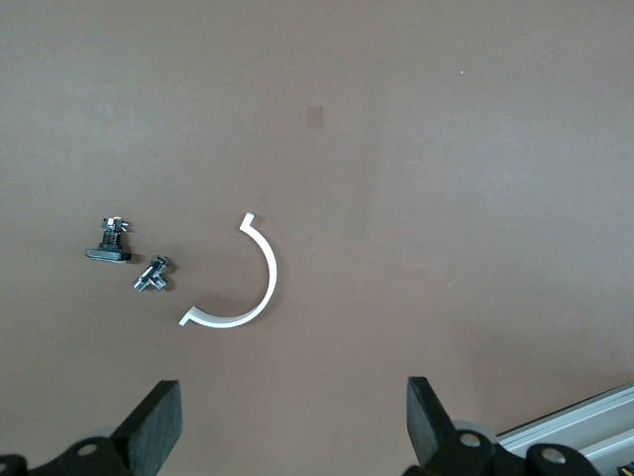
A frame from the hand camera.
Quick one: depth of pixel column 280, row 225? In cm, please.
Answer:
56.5
Is pixel column 77, row 325 less than 100 centimeters from the camera? True or false?
Answer:
True
How far does pixel column 148, row 348 lie from the point of view of this shot? In cm, please.
Answer:
59.1
In three-dimensional space, how far apart are pixel column 148, row 348 and pixel column 587, row 316? In cm, please.
Answer:
67.3
Work out how far pixel column 457, row 190 is from the camera's viewpoint. In cm, please.
Answer:
55.5
Report the point-to-point distance between pixel column 280, row 225 and pixel column 552, row 236. In cm, please.
Answer:
40.0
What is the depth value of pixel column 471, row 26? In cm, please.
Answer:
52.8
